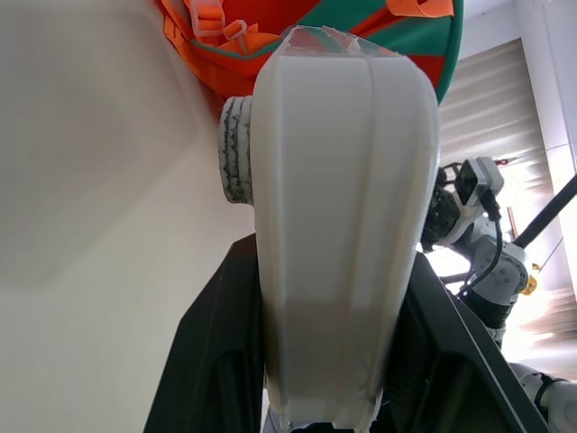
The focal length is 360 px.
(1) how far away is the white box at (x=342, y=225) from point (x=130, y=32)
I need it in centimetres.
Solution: 21
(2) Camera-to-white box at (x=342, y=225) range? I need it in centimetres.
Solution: 6
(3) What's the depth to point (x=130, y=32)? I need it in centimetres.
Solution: 20
